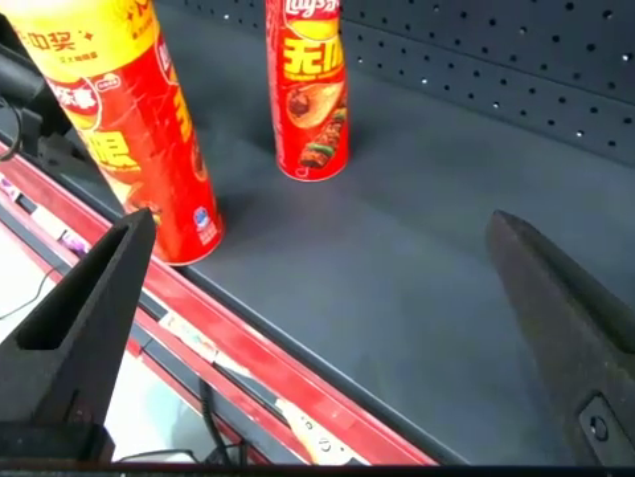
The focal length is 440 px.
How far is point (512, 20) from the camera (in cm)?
34.7
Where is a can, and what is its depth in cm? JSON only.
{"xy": [94, 44], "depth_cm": 18.4}
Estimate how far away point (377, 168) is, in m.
0.38
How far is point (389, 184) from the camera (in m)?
0.37
